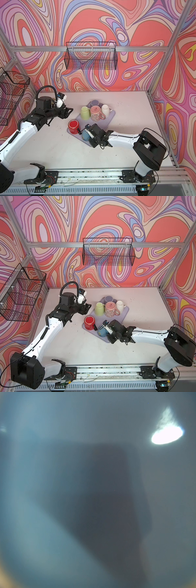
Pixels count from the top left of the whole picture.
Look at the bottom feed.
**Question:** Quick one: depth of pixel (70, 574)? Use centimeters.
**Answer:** Maybe 11.9cm.

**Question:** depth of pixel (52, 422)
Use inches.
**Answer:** Maybe 5.5in.

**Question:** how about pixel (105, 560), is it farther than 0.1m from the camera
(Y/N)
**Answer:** N

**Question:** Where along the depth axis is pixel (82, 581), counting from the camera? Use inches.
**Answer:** 2.5in.

